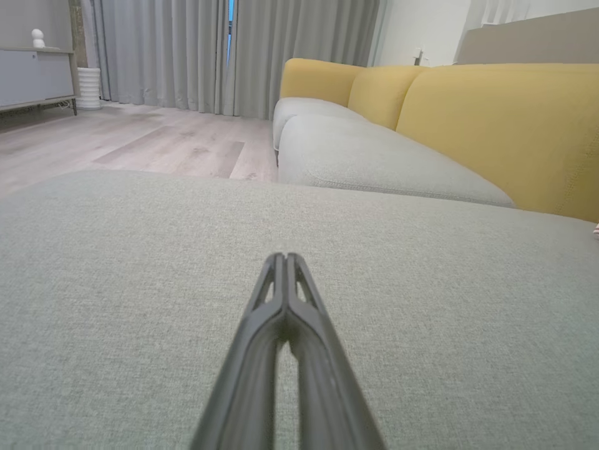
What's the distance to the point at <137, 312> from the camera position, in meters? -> approx. 0.20 meters
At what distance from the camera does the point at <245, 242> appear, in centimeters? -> approx. 30 centimeters
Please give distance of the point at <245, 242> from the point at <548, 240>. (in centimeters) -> approx. 40 centimeters
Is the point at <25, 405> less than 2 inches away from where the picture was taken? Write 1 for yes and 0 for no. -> 0
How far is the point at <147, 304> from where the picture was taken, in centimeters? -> approx. 21 centimeters
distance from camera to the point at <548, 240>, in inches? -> approx. 16 inches
